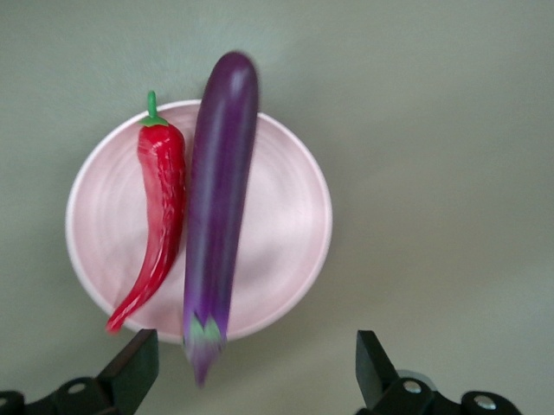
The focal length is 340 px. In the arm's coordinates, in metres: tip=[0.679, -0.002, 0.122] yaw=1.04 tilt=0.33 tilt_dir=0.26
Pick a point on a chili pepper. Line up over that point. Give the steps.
Chili pepper: at (160, 149)
Going straight down, the gripper lands at: (234, 254)
Error right in the image ~ -0.046 m
Error up in the image ~ 0.080 m
Image right, in the arm's axes = (cos(yaw), sin(yaw)) = (cos(1.04), sin(1.04)) = (0.506, 0.862)
Image up, in the arm's axes = (-sin(yaw), cos(yaw)) = (-0.862, 0.506)
Move = error right * image right + error up * image up = -0.046 * (0.506, 0.862) + 0.080 * (-0.862, 0.506) = (-0.092, 0.001) m
New position = tip + move = (0.679, -0.002) + (-0.092, 0.001) = (0.587, -0.001) m
Distance to move = sqrt((-0.092)**2 + 0.001**2) = 0.092 m
Lined up to begin with (within 0.02 m)? 0.092 >= 0.02, so no
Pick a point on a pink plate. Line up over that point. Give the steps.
Pink plate: at (287, 222)
Going straight down, the gripper lands at: (234, 254)
Error right in the image ~ 0.049 m
Error up in the image ~ 0.009 m
Image right, in the arm's axes = (cos(yaw), sin(yaw)) = (cos(1.04), sin(1.04)) = (0.506, 0.862)
Image up, in the arm's axes = (-sin(yaw), cos(yaw)) = (-0.862, 0.506)
Move = error right * image right + error up * image up = 0.049 * (0.506, 0.862) + 0.009 * (-0.862, 0.506) = (0.017, 0.047) m
New position = tip + move = (0.679, -0.002) + (0.017, 0.047) = (0.696, 0.045) m
Distance to move = sqrt(0.017**2 + 0.047**2) = 0.050 m
Lined up to begin with (within 0.02 m)? 0.050 >= 0.02, so no
